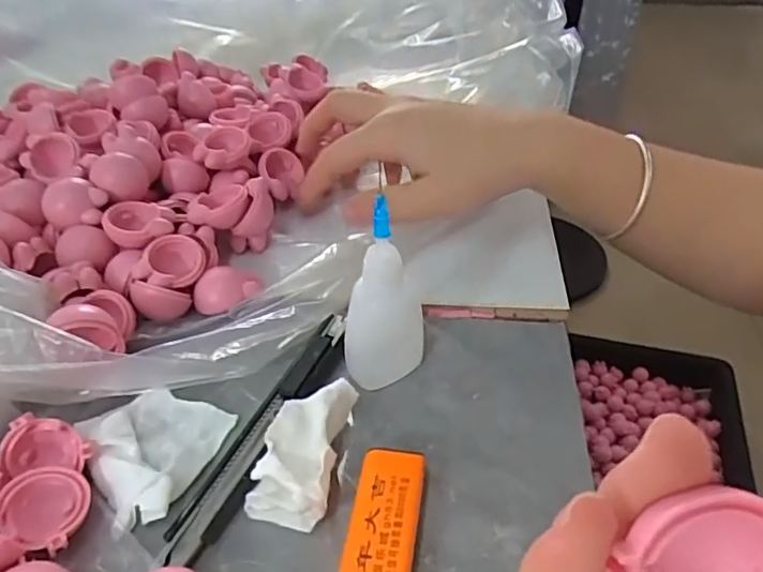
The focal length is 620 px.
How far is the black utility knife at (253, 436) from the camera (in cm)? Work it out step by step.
Edges: (333, 316), (169, 563)
Physical size across the view ≈ 12.2 cm
Size in the image = √((333 - 169)² + (563 - 316)²) = 296 px
Depth = focal length × physical size / size in the image = 620 × 12.2 / 296 = 25.6 cm
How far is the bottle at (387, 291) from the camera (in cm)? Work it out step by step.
Edges: (380, 162), (380, 389)
Physical size across the view ≈ 9.3 cm
Size in the image = 389 - 162 = 227 px
Depth = focal length × physical size / size in the image = 620 × 9.3 / 227 = 25.4 cm
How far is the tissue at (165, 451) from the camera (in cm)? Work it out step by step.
Edges: (95, 483), (238, 416)
Physical size across the view ≈ 6.2 cm
Size in the image = √((238 - 95)² + (483 - 416)²) = 158 px
Depth = focal length × physical size / size in the image = 620 × 6.2 / 158 = 24.3 cm
